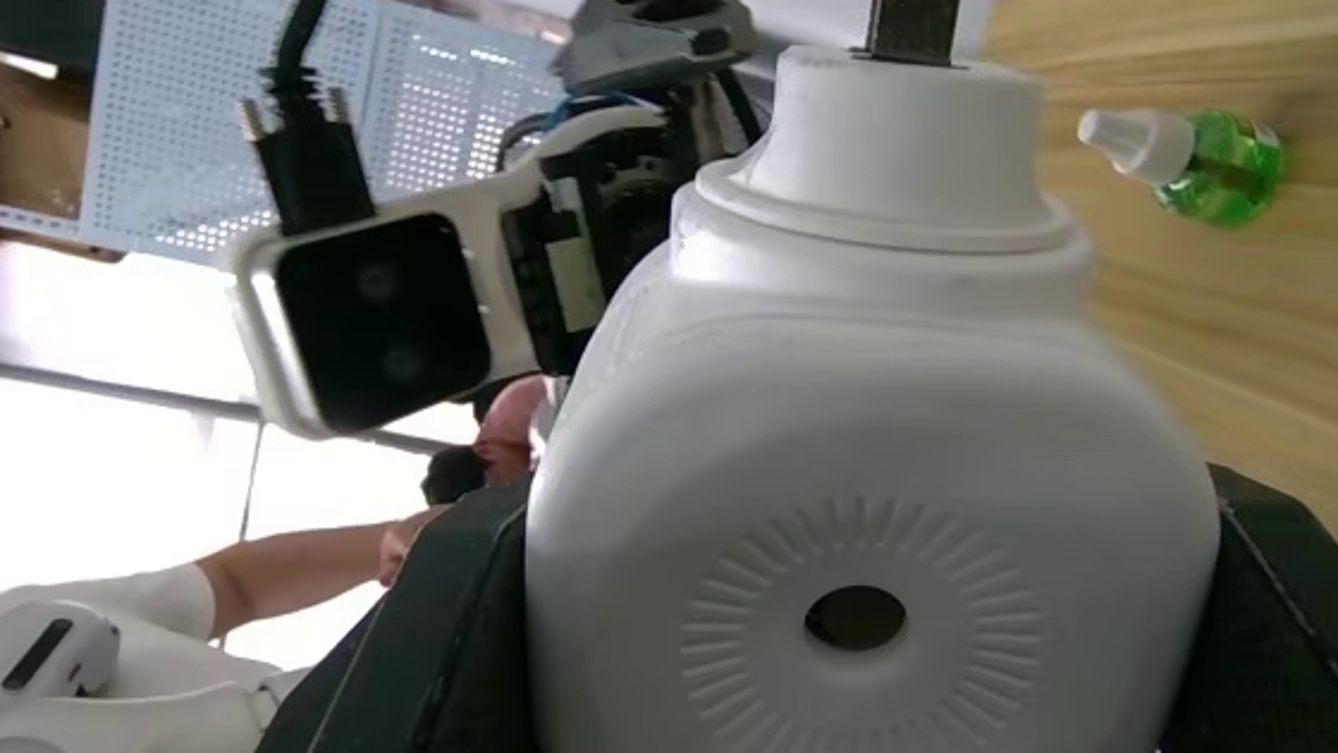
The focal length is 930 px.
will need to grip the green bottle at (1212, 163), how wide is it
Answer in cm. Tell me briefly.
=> The breadth of the green bottle at (1212, 163) is about 3.8cm.
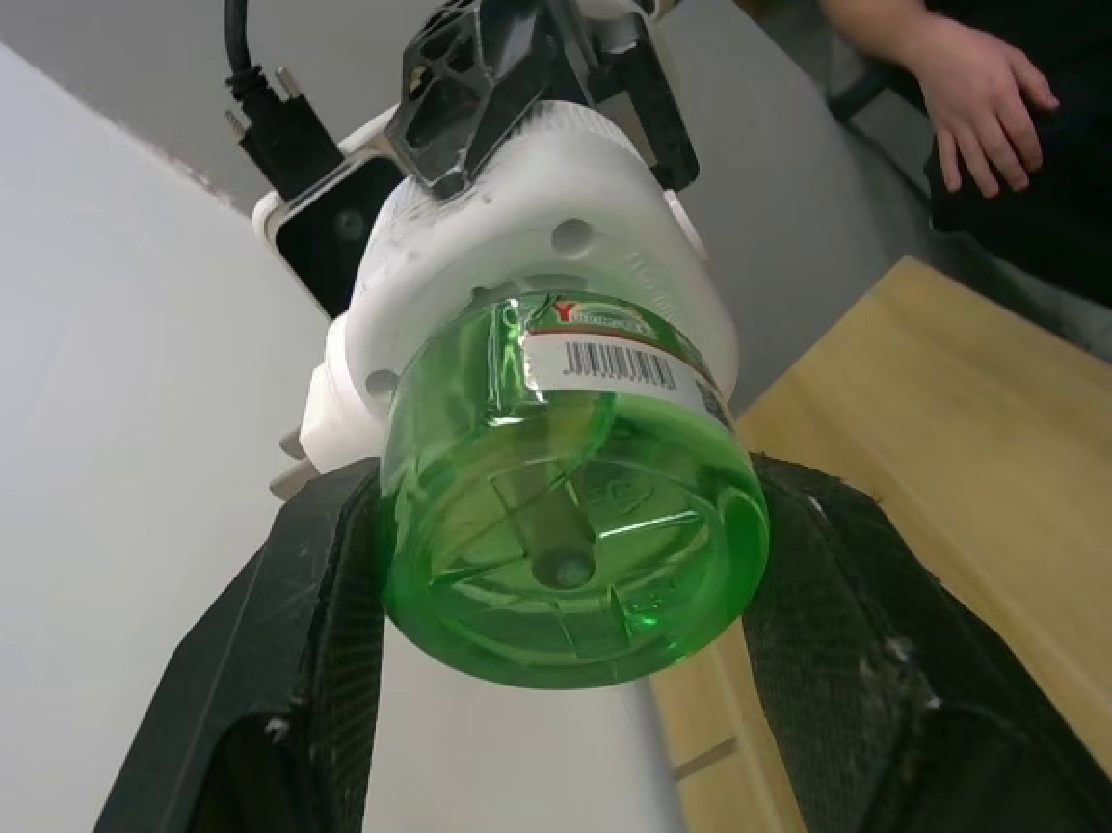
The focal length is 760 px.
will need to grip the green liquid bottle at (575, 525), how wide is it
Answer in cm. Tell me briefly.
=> The breadth of the green liquid bottle at (575, 525) is about 4.0cm.
